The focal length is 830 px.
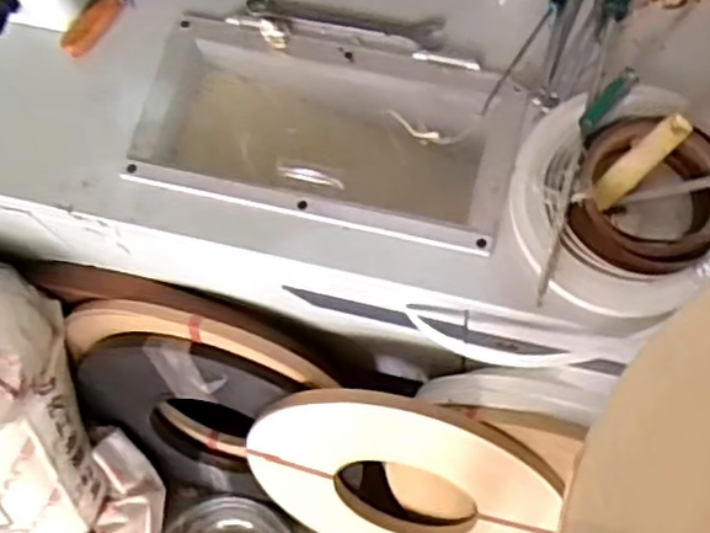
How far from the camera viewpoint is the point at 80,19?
0.899 metres

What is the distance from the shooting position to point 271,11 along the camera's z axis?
89.1cm

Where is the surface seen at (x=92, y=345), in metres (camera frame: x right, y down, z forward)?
(-0.345, 0.105, 1.117)

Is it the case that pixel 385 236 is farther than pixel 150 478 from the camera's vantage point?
No

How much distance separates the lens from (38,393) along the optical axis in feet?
3.443

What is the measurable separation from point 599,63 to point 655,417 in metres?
0.503

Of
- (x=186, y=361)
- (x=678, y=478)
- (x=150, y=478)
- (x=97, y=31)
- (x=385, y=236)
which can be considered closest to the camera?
(x=678, y=478)

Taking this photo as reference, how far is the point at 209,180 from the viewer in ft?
2.733

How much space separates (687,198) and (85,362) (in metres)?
0.788

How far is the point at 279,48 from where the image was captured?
2.844 feet

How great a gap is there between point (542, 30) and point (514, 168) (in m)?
0.165

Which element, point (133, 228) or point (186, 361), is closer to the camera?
point (133, 228)

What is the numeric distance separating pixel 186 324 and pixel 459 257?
0.365 metres

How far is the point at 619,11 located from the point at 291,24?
333mm

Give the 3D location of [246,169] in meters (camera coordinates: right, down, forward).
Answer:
(-0.104, -0.094, 0.817)

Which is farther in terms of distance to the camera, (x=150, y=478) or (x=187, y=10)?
(x=150, y=478)

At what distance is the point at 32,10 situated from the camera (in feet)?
2.956

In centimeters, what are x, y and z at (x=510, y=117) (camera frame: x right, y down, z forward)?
(15.4, -14.7, 82.0)

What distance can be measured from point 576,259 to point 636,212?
8.3cm

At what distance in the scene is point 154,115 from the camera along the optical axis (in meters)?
0.879

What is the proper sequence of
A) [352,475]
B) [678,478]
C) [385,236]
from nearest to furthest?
1. [678,478]
2. [385,236]
3. [352,475]

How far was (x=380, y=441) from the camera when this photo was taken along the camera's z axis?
106.5 cm

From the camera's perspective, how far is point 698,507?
15.41 inches
